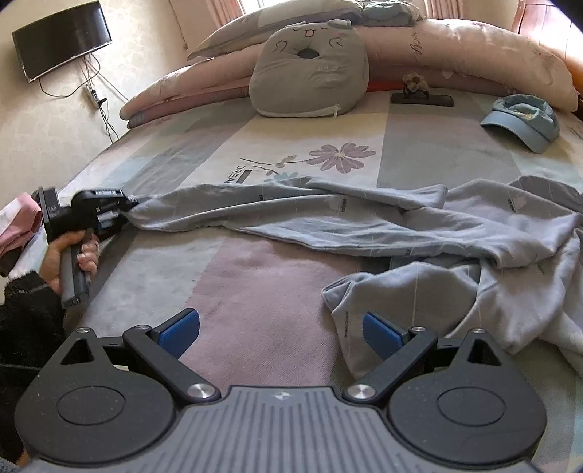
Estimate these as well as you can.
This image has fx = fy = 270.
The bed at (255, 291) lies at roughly 0.27 m from the camera.
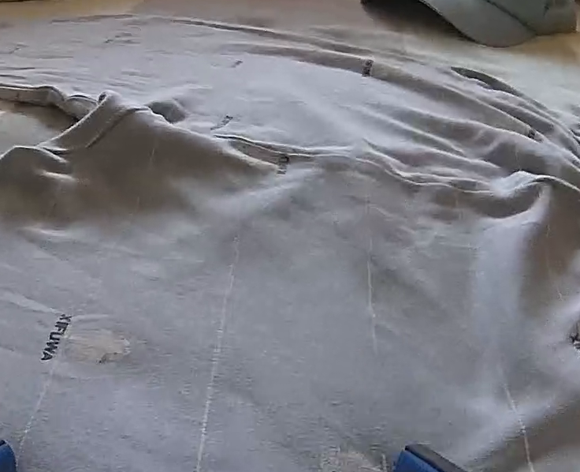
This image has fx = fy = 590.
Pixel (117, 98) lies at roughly 0.26 m from the camera.
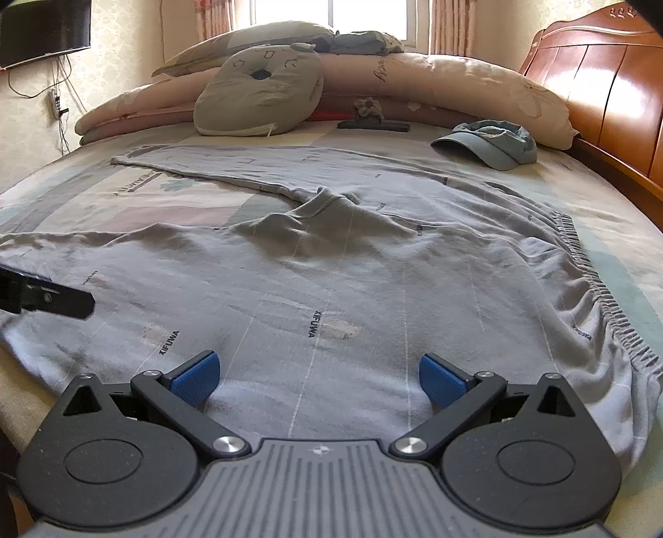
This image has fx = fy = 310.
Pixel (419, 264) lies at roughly 0.21 m from the camera.
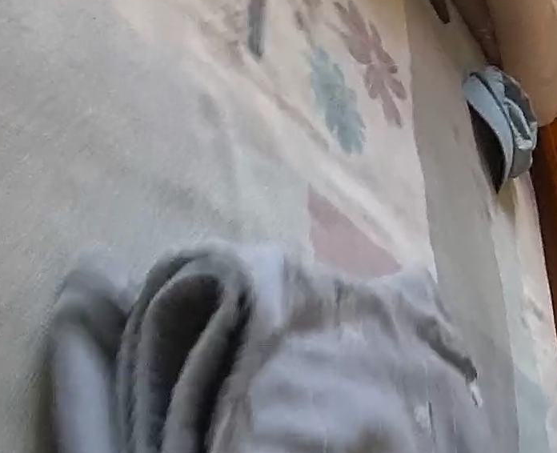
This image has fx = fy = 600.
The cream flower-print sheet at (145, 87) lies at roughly 0.19 m from the camera.
